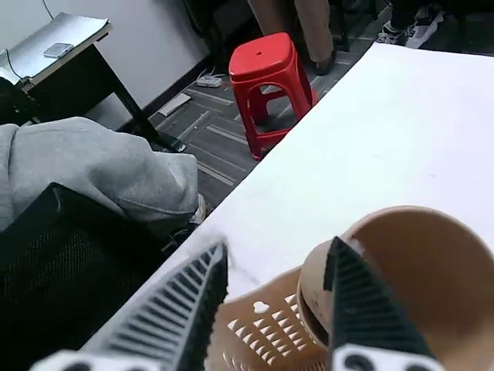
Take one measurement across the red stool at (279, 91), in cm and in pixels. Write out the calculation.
True size ≈ 31.5 cm
Edge pixels: (238, 106), (309, 82)
Size in pixels = √((309 - 238)² + (106 - 82)²) = 75 px
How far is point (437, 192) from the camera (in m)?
0.411
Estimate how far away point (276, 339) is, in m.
0.300
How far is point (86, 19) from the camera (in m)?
1.503
